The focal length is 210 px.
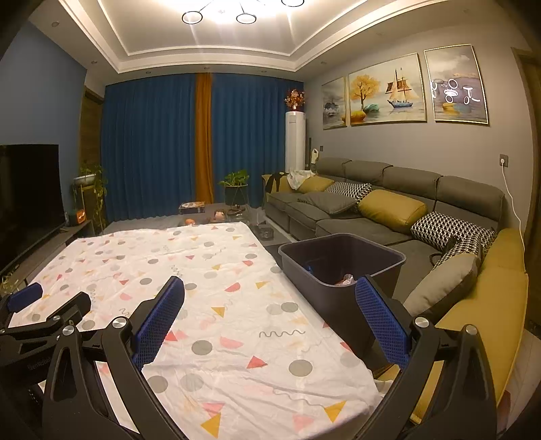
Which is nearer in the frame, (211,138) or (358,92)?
(358,92)

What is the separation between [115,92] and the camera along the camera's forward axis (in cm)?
229.7

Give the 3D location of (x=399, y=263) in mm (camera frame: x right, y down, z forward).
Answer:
(260, 84, 355)

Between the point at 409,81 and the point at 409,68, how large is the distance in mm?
164

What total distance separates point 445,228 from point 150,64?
13.050 ft

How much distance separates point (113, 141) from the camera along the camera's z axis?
2.536m

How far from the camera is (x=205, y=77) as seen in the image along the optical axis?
279.5 cm

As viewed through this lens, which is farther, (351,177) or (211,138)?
(211,138)

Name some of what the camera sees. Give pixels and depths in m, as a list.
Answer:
- sofa [360,230]: 1.501 m

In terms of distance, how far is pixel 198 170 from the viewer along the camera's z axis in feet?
10.523

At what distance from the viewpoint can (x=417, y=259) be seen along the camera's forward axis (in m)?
0.973

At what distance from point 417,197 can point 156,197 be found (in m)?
3.524

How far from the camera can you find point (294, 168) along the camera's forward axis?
3.438 m

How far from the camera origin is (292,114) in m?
3.199

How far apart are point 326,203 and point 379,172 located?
2.248 feet

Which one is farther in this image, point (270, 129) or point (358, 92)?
point (270, 129)

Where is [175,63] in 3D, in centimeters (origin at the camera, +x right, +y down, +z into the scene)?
(-141.4, -238.1, 224.6)

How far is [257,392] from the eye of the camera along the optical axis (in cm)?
19.4
